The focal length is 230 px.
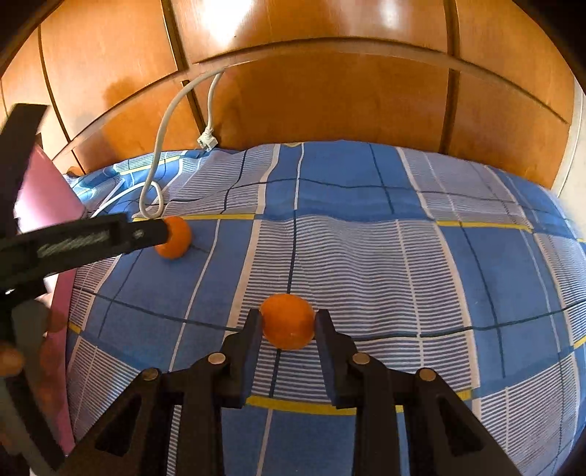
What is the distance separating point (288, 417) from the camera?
0.106 m

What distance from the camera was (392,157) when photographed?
24.4 cm

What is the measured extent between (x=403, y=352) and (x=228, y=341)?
105 millimetres

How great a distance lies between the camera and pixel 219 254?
192mm

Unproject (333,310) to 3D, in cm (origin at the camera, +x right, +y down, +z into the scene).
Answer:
(3.1, 3.7, 14.7)

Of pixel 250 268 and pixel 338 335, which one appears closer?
pixel 338 335

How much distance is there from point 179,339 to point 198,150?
298 mm

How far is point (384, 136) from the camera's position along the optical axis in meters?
0.278

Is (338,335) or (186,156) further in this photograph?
(186,156)

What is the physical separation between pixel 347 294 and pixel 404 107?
0.280 m

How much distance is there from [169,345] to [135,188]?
0.302 m

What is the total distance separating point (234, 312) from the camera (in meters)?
0.157

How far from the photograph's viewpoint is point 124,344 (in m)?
0.143

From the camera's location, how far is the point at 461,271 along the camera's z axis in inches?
5.64

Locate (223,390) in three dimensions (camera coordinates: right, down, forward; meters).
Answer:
(-0.022, 0.046, 0.065)

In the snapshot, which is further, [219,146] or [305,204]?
[219,146]

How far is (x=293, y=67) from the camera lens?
0.220 m
